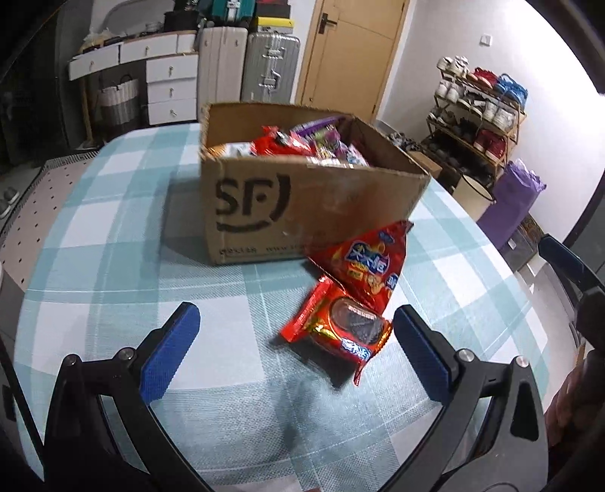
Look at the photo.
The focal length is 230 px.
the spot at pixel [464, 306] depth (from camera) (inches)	9.7
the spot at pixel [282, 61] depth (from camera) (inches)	50.0
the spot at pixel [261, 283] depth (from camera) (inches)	8.8
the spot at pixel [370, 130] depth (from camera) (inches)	11.2
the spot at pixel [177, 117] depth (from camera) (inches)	52.9
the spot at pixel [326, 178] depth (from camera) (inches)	6.8
